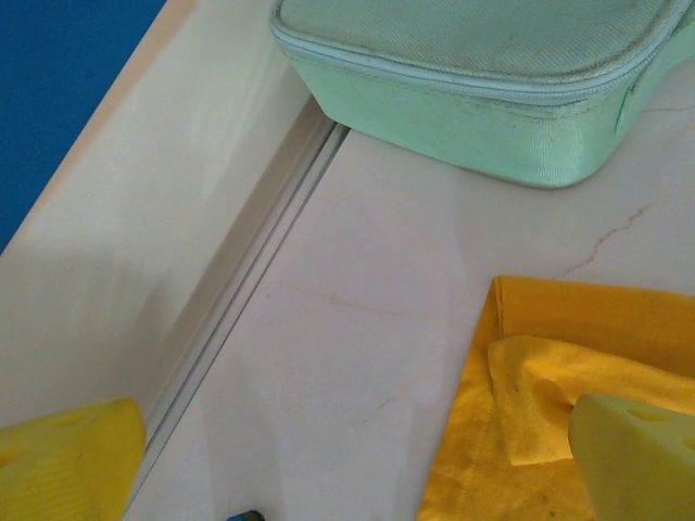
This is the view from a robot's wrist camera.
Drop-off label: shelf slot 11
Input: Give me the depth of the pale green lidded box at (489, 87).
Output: That's 19.7 centimeters.
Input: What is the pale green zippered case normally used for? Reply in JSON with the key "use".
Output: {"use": "storing and carrying things"}
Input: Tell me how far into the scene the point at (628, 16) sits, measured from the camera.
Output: Approximately 18.0 centimeters.
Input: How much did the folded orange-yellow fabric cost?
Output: The photo doesn't show what the fabric cost, so I can't tell.
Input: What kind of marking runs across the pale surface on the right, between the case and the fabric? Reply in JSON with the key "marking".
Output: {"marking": "thin brownish vein-like line"}
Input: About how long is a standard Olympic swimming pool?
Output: An Olympic swimming pool is 50 metres long.
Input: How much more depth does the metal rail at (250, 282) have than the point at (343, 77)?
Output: Looks like 6.3 centimeters.
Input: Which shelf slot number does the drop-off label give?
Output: The label gives shelf slot 11.
